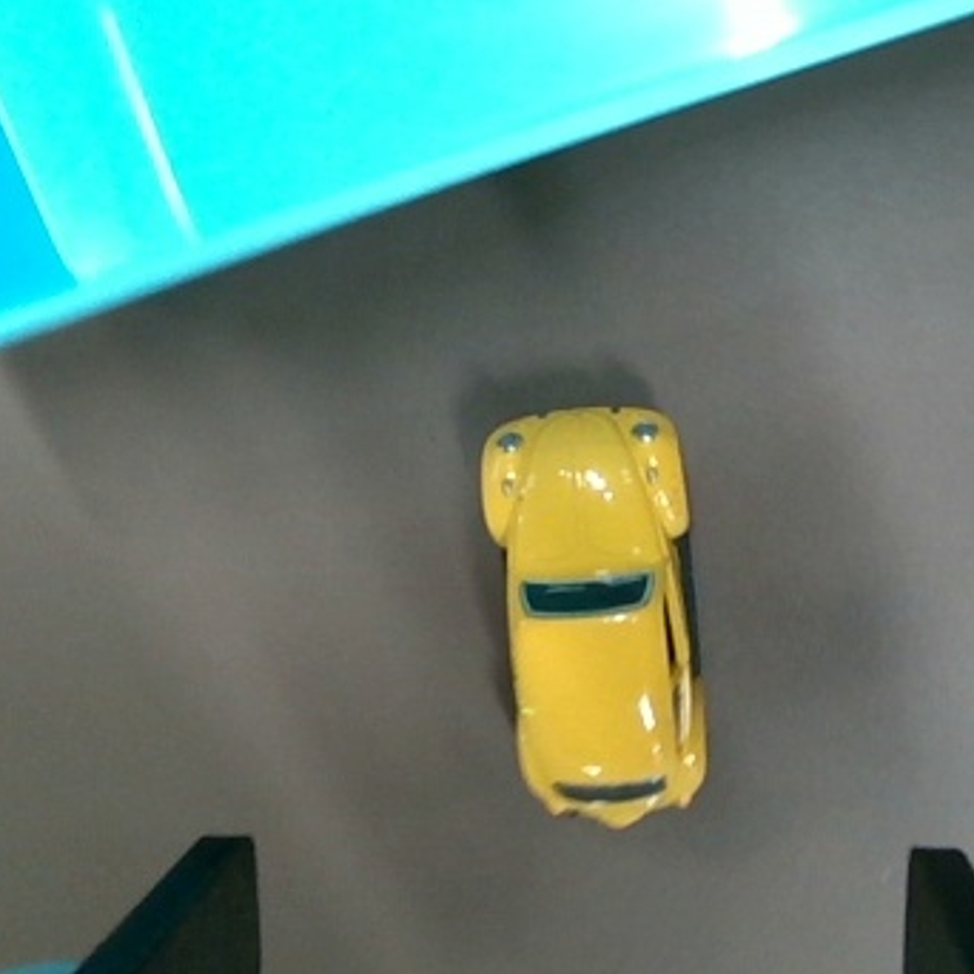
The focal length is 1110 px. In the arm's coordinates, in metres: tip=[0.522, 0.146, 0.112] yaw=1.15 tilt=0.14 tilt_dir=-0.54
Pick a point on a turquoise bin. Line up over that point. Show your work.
Turquoise bin: pixel (78, 52)
Going straight down, the gripper lands at: (612, 680)
Error right in the picture ≈ -0.120 m
Error up in the picture ≈ 0.141 m
Picture right, in the arm's axes = (cos(yaw), sin(yaw)) = (cos(1.15), sin(1.15)) = (0.408, 0.913)
Picture up, in the arm's axes = (-sin(yaw), cos(yaw)) = (-0.913, 0.408)
Move = error right × picture right + error up × picture up = -0.120 × (0.408, 0.913) + 0.141 × (-0.913, 0.408) = (-0.178, -0.052) m
New position = tip + move = (0.522, 0.146) + (-0.178, -0.052) = (0.344, 0.094) m
Length of the move = √((-0.178)² + (-0.052)²) = 0.185 m
Already lined up (within 0.02 m)? 0.185 ≥ 0.02, so no
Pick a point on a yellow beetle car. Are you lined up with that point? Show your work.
Yellow beetle car: pixel (582, 491)
Going straight down, the gripper lands at: (612, 680)
Error right in the picture ≈ -0.006 m
Error up in the picture ≈ 0.042 m
Picture right, in the arm's axes = (cos(yaw), sin(yaw)) = (cos(1.15), sin(1.15)) = (0.408, 0.913)
Picture up, in the arm's axes = (-sin(yaw), cos(yaw)) = (-0.913, 0.408)
Move = error right × picture right + error up × picture up = -0.006 × (0.408, 0.913) + 0.042 × (-0.913, 0.408) = (-0.041, 0.012) m
New position = tip + move = (0.522, 0.146) + (-0.041, 0.012) = (0.481, 0.158) m
Length of the move = √((-0.041)² + 0.012²) = 0.043 m
Lined up (within 0.02 m)? 0.043 ≥ 0.02, so no
